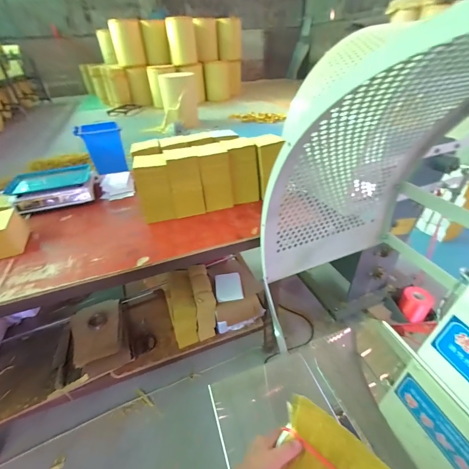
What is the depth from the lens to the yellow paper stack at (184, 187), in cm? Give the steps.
Edges: (178, 148), (192, 215)
True size across the view ~ 27.4 cm
Size in the image = sqrt((192 - 178)**2 + (215 - 148)**2) = 68 px
Focal length ~ 260 px
Depth = focal length * true size / size in the image = 260 * 27.4 / 68 = 104.8 cm
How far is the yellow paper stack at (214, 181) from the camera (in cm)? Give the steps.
Edges: (210, 143), (222, 209)
True size across the view ~ 27.6 cm
Size in the image = sqrt((222 - 210)**2 + (209 - 143)**2) = 67 px
Depth = focal length * true size / size in the image = 260 * 27.6 / 67 = 107.1 cm
